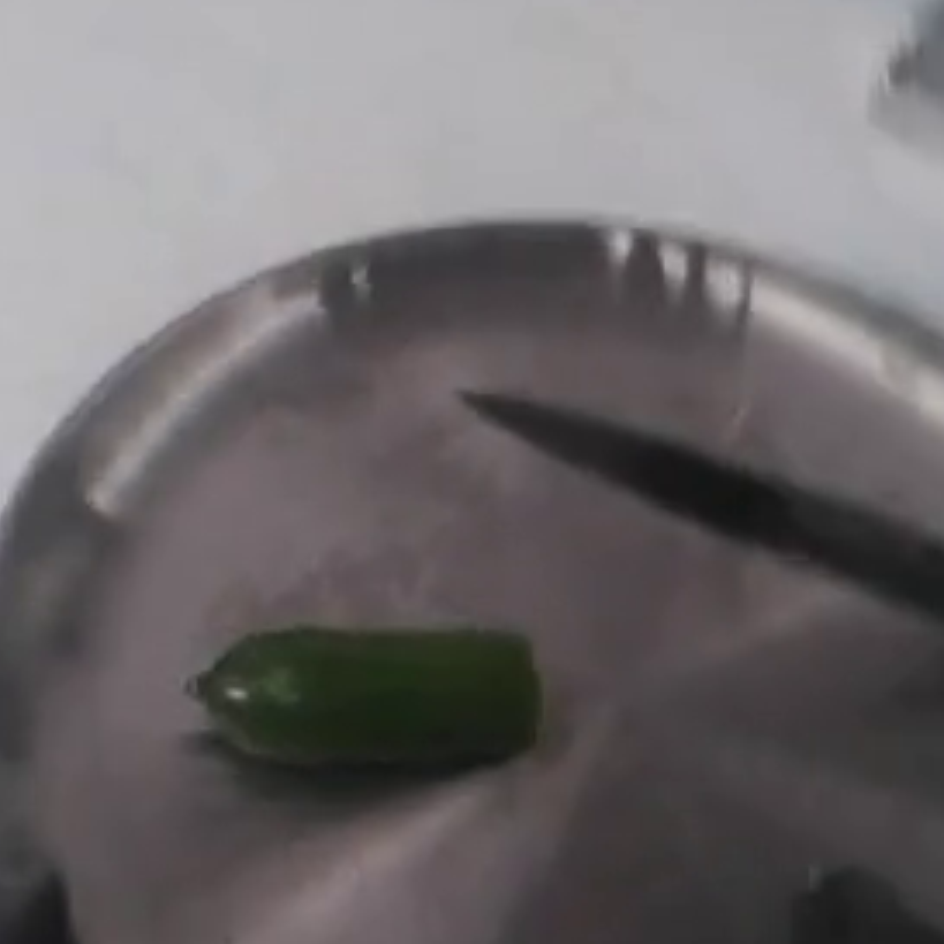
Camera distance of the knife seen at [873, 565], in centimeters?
36 cm
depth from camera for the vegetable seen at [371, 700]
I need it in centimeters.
30 cm
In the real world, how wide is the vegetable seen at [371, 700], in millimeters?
25 mm
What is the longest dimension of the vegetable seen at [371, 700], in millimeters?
64 mm
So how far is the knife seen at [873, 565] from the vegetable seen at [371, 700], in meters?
0.12 m
